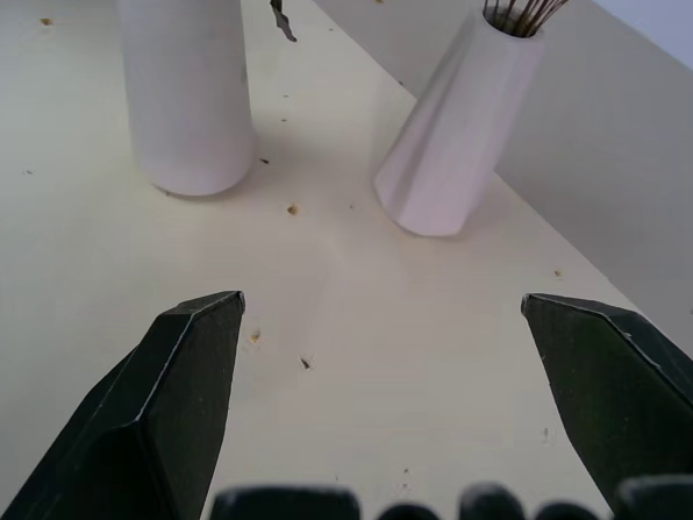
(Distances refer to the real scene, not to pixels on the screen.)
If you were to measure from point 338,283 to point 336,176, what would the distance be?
9.4 cm

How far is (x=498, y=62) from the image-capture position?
0.233m

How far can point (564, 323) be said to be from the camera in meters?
0.089

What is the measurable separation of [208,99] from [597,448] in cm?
24.7

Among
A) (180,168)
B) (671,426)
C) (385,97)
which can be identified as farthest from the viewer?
(385,97)

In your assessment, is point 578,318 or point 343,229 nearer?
point 578,318

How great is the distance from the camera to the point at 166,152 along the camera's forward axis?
0.931 feet

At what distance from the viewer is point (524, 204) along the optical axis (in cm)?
38.6

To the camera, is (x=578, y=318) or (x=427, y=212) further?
(x=427, y=212)

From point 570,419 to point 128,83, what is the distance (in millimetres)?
269

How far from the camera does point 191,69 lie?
0.241 m

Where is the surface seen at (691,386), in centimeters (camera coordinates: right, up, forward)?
(4.7, -1.7, 6.2)

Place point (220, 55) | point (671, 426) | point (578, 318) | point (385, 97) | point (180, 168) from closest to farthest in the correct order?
point (671, 426), point (578, 318), point (220, 55), point (180, 168), point (385, 97)

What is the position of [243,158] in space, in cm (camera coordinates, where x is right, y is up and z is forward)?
(-6.9, 6.8, 30.8)

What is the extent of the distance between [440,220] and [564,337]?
23.1cm

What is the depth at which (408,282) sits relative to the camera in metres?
0.314

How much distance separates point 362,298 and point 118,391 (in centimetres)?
24.2

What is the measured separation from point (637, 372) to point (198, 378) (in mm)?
68

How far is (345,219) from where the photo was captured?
33.3 centimetres

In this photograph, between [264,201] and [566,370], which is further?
[264,201]

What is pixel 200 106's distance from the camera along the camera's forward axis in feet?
0.847

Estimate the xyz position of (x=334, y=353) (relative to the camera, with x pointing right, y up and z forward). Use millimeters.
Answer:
(-7, -55, 275)

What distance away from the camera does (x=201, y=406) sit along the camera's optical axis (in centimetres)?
7.5
